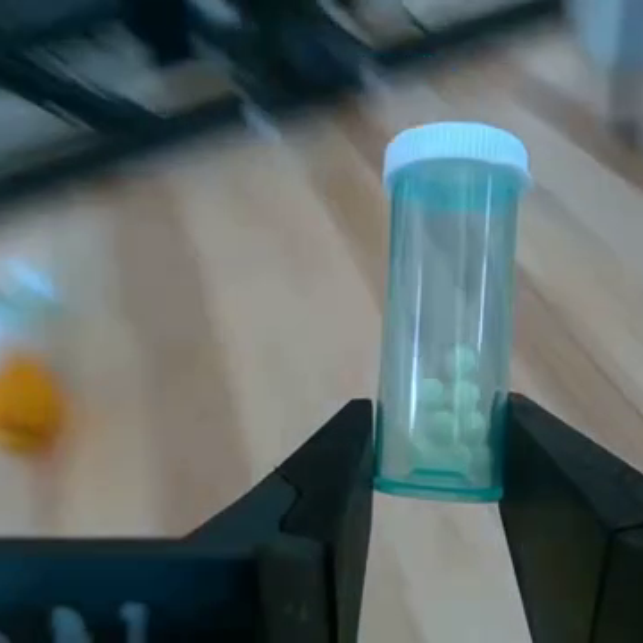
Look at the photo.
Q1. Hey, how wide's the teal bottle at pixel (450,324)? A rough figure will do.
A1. approximately 2 centimeters

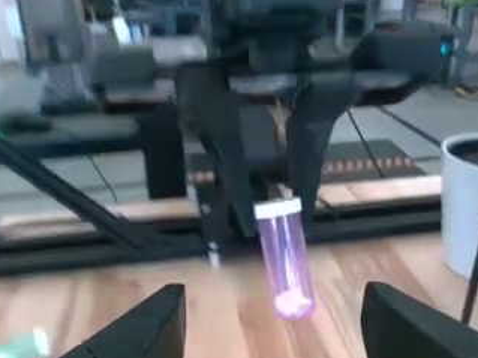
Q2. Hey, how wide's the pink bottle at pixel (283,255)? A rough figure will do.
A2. approximately 2 centimeters

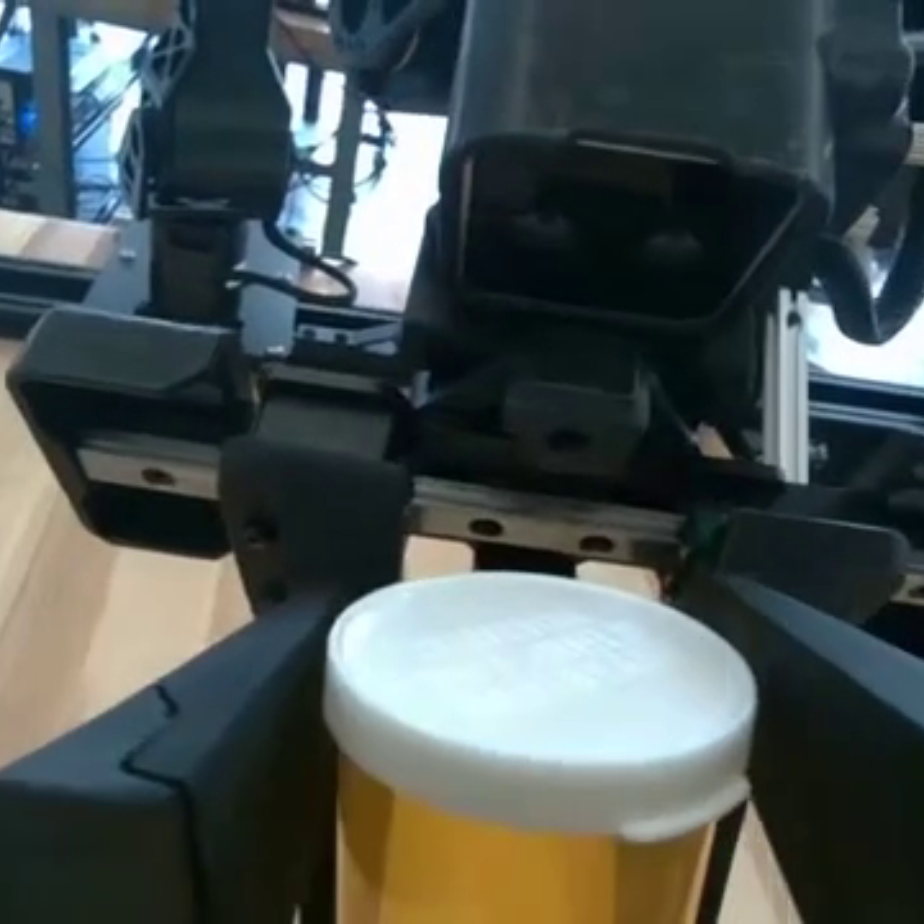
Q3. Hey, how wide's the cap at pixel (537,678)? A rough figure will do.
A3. approximately 4 centimeters

